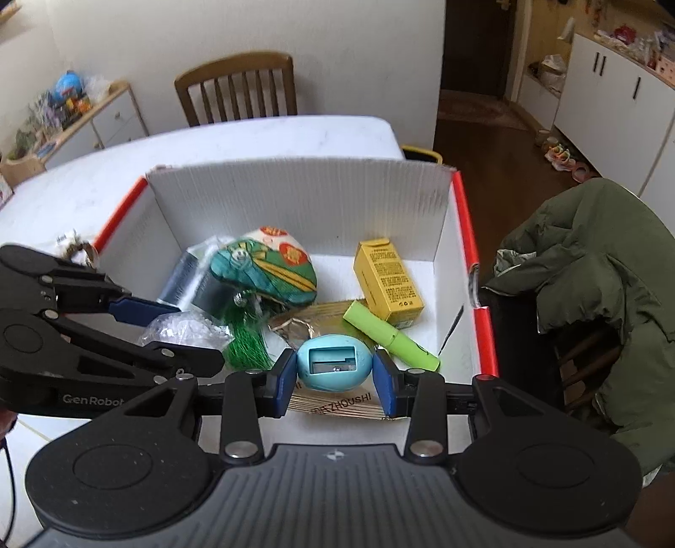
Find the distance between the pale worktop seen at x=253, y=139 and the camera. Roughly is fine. Approximately 479 mm.
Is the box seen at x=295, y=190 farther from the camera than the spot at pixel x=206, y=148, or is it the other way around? That's the spot at pixel x=206, y=148.
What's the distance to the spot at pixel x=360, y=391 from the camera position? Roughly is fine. The camera is 210 mm from the spot at pixel x=360, y=391.
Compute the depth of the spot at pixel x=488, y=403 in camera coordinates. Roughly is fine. The camera is 72 mm from the spot at pixel x=488, y=403.
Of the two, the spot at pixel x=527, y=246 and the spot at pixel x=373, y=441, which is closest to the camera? The spot at pixel x=373, y=441 is the nearer one.
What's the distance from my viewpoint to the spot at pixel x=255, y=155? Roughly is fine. Maybe 445 mm.
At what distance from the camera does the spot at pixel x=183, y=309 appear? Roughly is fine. About 227 mm.
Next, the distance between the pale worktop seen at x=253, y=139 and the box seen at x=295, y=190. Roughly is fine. Best guess: 294 mm.
